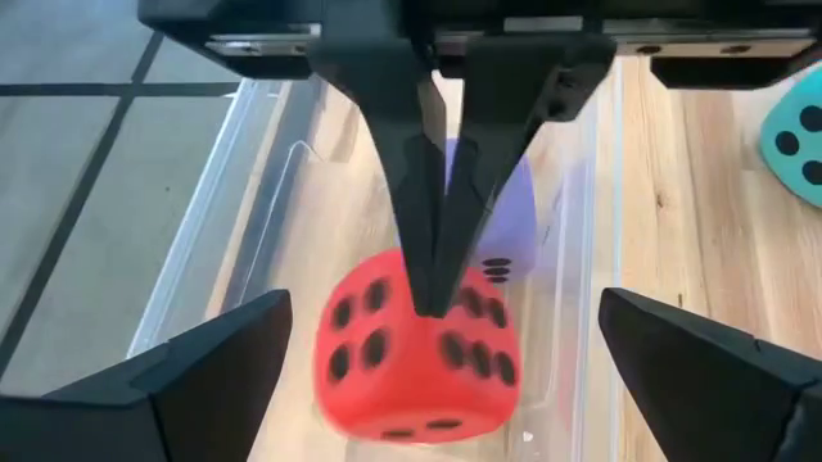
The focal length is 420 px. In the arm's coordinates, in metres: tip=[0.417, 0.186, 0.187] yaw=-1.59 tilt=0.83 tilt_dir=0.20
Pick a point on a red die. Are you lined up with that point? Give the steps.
Red die: at (418, 374)
Where the gripper would land if lowered straight down: (497, 387)
Gap right in the picture ≈ -0.016 m
Gap up in the picture ≈ -0.012 m (measured parallel to the ground, though from here the point appears above the landing spot)
Picture right, in the arm's axes = (cos(yaw), sin(yaw)) = (cos(-1.59), sin(-1.59)) = (-0.019, -1.000)
Picture up, in the arm's axes = (-sin(yaw), cos(yaw)) = (1.000, -0.019)
Move = gap right × picture right + gap up × picture up = -0.016 × (-0.019, -1.000) + (-0.012) × (1.000, -0.019) = (-0.012, 0.016) m
Goal = tip + move = (0.417, 0.186) + (-0.012, 0.016) = (0.405, 0.202) m
Length of the move = √((-0.012)² + 0.016²) = 0.02000 m
Lined up (within 0.02 m)? 0.02000 ≥ 0.02, so no
